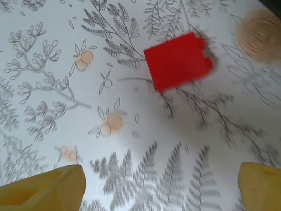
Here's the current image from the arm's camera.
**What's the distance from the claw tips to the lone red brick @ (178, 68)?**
The gap is 73 mm.

